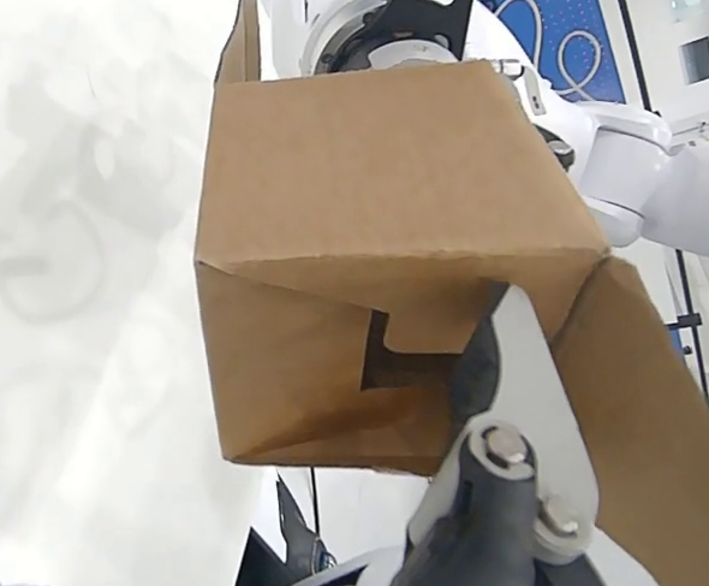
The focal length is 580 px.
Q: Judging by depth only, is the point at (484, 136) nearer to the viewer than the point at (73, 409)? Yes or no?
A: yes
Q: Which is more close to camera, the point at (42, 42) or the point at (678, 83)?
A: The point at (42, 42), by the look of it.
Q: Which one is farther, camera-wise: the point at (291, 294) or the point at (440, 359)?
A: The point at (440, 359) is the more distant one.
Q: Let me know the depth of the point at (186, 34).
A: It's 45.9 centimetres away.
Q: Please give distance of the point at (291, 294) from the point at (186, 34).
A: Roughly 42.1 centimetres.
